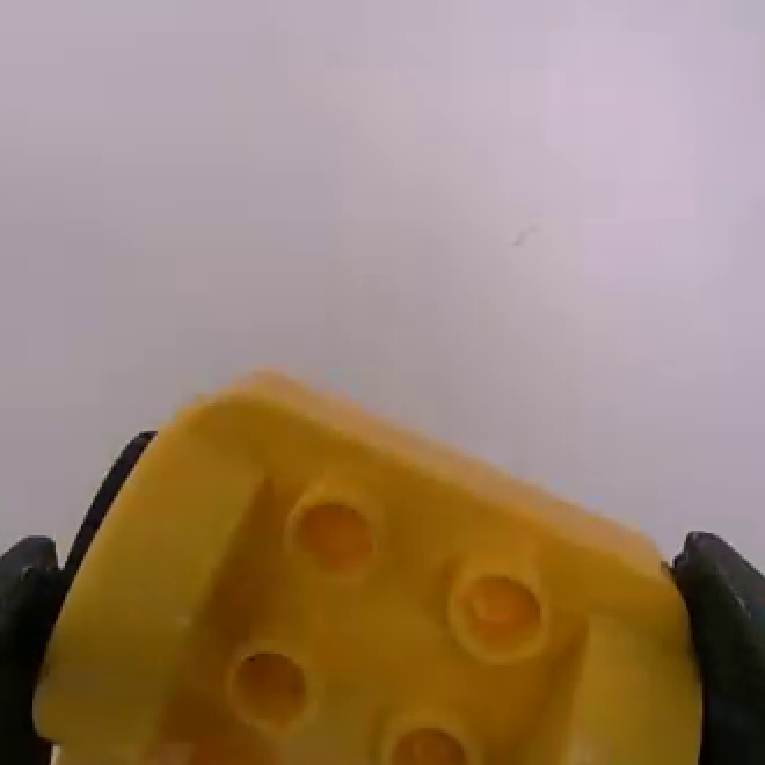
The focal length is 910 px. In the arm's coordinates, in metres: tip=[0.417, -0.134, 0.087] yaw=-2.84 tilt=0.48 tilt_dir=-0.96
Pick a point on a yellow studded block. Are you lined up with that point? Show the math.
Yellow studded block: pixel (372, 624)
Going straight down, the gripper lands at: (349, 592)
Error right in the picture ≈ 0.004 m
Error up in the picture ≈ 0.001 m
Picture right, in the arm's axes = (cos(yaw), sin(yaw)) = (cos(-2.84), sin(-2.84)) = (-0.955, -0.297)
Picture up, in the arm's axes = (-sin(yaw), cos(yaw)) = (0.297, -0.955)
Move = error right × picture right + error up × picture up = 0.004 × (-0.955, -0.297) + 0.001 × (0.297, -0.955) = (-0.004, -0.002) m
Goal = tip + move = (0.417, -0.134) + (-0.004, -0.002) = (0.413, -0.136) m
Distance to move = √((-0.004)² + (-0.002)²) = 0.004 m
Lined up (within 0.02 m)? 0.004 < 0.02, so yes
